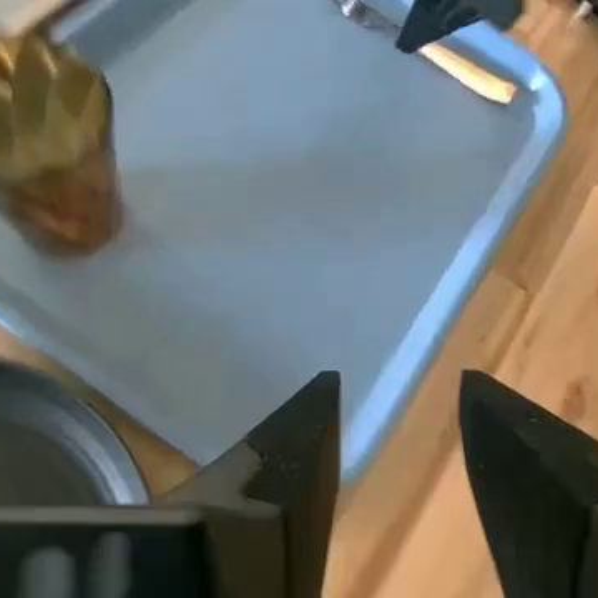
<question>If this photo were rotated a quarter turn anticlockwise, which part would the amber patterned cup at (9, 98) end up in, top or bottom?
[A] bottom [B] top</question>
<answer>[A] bottom</answer>
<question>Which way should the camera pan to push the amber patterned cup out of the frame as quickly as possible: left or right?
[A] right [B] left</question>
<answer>[A] right</answer>
